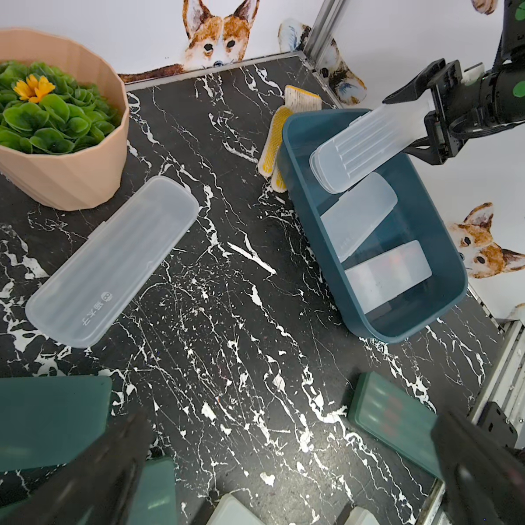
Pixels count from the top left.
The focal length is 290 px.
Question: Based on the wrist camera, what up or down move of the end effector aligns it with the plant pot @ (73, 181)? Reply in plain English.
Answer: Looking through the wrist camera, the vertical separation between the gripper's forward line and the plant pot is 2.0 centimetres up.

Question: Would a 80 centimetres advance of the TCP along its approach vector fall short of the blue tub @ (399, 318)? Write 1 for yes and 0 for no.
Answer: 0

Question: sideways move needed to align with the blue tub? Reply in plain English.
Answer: The TCP must translate sideways to align with the blue tub, by 16.5 centimetres to the right.

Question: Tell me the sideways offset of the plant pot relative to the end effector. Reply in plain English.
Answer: For the fingers to line up with the plant pot, the hand should shift 21.8 centimetres to the left.

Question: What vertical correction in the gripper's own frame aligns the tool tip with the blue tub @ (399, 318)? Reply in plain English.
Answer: For the arm to point straight at the blue tub @ (399, 318), its up/down shift in the end effector's frame is 20.3 centimetres down.

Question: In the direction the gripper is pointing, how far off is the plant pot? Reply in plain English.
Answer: In the gripper's forward direction, the gap from the tips to the plant pot measures 22.6 centimetres.

